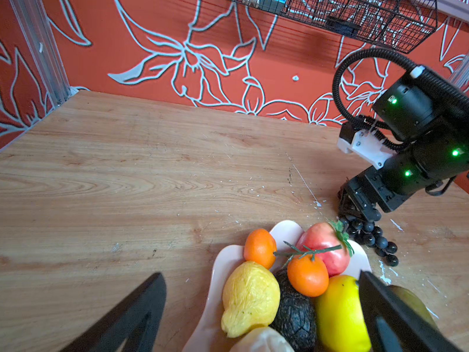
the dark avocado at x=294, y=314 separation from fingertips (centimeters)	13.7
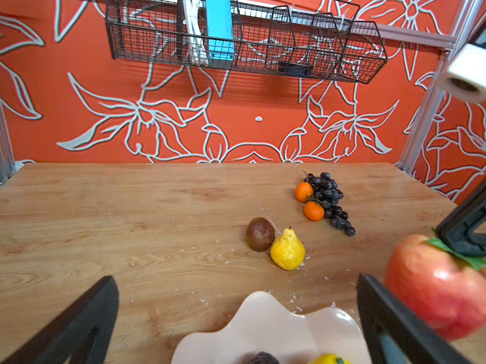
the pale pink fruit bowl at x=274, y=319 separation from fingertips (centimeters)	23.4
